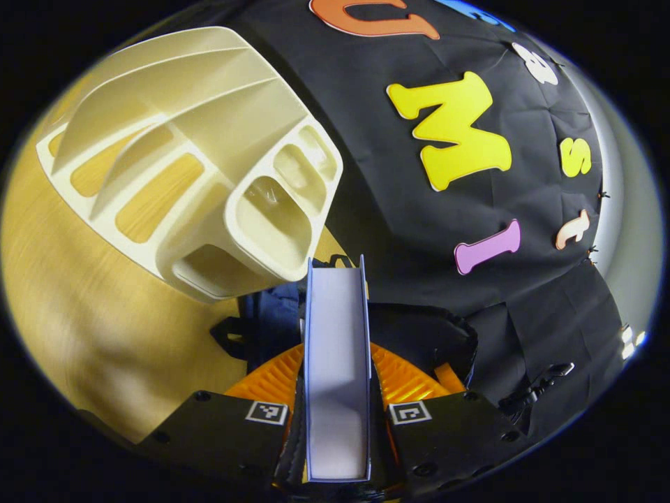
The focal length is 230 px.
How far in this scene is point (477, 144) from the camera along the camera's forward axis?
0.412 metres

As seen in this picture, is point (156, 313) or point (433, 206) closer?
point (156, 313)

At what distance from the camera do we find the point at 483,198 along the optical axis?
1.738 feet

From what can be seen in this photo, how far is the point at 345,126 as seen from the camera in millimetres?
417

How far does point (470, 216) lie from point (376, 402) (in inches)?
25.60

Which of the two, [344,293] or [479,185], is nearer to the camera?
[344,293]

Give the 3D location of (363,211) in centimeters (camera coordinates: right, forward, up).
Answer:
(7.8, 59.4, 12.5)

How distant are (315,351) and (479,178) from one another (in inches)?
24.86

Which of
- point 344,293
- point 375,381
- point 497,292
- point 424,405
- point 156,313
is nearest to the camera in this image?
point 424,405

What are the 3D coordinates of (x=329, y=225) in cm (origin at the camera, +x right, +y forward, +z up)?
(-1.7, 64.0, 8.7)

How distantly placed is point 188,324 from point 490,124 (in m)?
0.747

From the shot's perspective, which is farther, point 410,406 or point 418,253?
point 418,253

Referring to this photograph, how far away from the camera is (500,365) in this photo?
697 millimetres

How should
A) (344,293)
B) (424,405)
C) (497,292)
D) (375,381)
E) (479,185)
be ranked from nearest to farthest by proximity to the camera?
(424,405) < (375,381) < (344,293) < (479,185) < (497,292)

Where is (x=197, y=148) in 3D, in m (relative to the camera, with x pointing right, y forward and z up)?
(-0.217, 0.262, 0.185)

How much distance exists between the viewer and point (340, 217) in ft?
2.011

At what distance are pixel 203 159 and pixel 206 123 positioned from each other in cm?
7.1

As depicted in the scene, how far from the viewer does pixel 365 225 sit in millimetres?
627

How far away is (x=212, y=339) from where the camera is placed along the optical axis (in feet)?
0.722

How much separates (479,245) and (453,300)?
0.237 metres

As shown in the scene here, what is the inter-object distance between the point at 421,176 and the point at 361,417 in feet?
1.869

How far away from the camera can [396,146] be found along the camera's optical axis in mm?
451

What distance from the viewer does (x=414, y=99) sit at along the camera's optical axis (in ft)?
1.171
